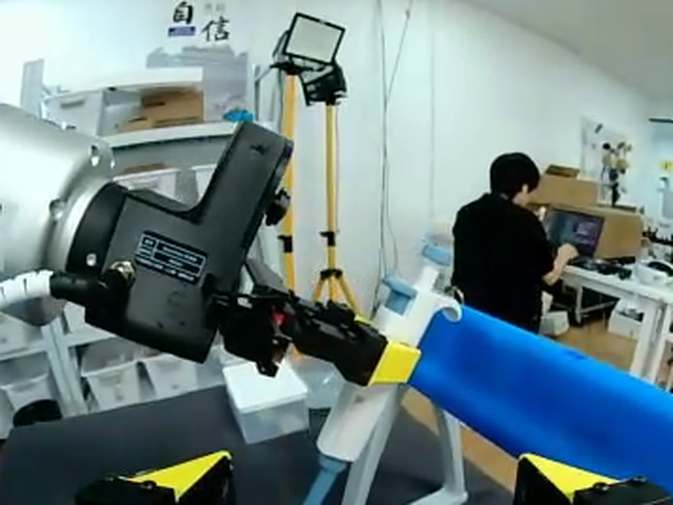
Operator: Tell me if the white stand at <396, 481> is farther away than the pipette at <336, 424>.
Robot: yes
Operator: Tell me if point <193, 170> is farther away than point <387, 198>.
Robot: no
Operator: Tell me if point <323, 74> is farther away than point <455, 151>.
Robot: no
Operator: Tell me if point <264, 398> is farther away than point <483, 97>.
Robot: no
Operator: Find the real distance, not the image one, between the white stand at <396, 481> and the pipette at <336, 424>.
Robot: Roughly 0.26 m in a straight line.
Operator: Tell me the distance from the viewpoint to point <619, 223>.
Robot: Around 2.64 m.
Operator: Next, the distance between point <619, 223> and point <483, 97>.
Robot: Straight line: 1.50 m.
